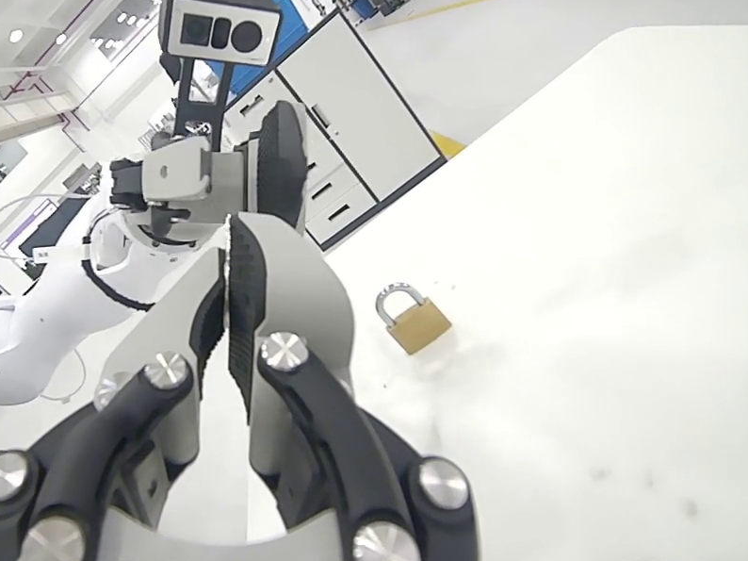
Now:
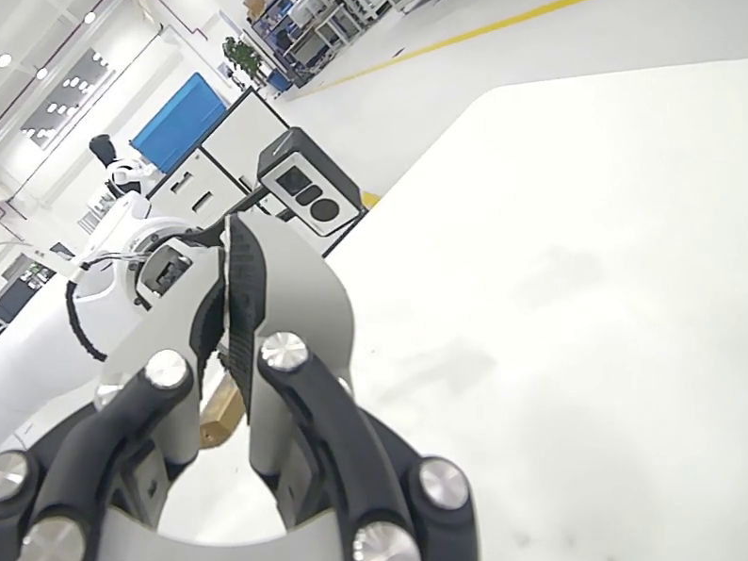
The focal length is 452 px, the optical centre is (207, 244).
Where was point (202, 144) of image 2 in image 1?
[277, 67]
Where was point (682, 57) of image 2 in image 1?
out of view
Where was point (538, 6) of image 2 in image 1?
out of view
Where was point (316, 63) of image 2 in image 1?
out of view
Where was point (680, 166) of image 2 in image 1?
out of view
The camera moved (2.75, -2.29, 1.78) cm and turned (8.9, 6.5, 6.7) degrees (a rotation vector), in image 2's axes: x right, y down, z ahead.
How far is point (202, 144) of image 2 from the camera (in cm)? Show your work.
In image 1: (277, 67)
Lens distortion: small
With the camera's turn undone = (277, 67) rotated by (-8.9, -6.5, -6.7) degrees = (207, 141)
Shift in x = 207 - 202 = 5 px, too small to triangulate
Depth ≈ 223.1 cm
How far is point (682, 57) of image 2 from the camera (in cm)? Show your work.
In image 1: out of view, so can't triangulate
Depth ≈ 134.7 cm
